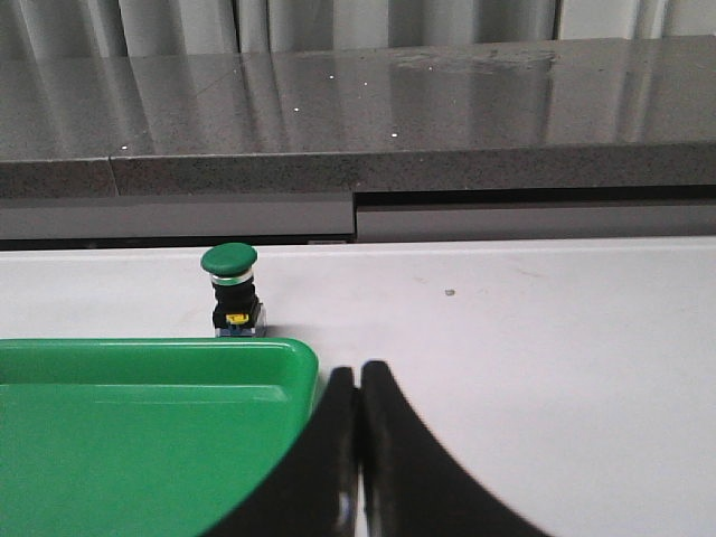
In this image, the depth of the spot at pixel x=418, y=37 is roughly 103.5 cm.
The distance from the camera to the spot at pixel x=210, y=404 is 36.2 cm.
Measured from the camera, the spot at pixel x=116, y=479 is 31.2 cm away.
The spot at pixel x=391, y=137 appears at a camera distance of 53.5 cm.
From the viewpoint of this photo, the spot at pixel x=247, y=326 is 38.6 cm away.
